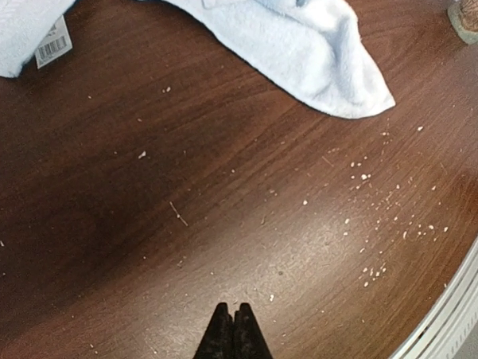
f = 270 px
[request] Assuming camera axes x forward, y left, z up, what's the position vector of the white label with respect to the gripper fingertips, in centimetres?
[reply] 6.1, 13.0, 15.1
